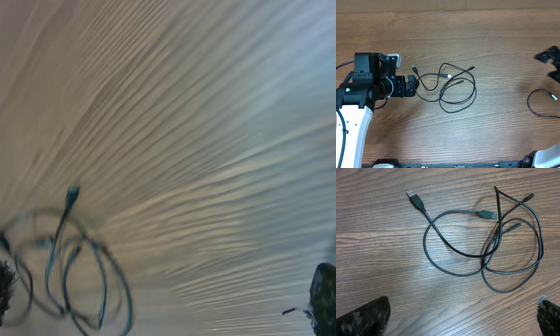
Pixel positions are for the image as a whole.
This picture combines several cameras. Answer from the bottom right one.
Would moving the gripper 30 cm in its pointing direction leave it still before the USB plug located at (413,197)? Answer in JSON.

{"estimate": false}

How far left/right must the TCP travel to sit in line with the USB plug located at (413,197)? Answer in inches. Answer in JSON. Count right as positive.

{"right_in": -3.8}

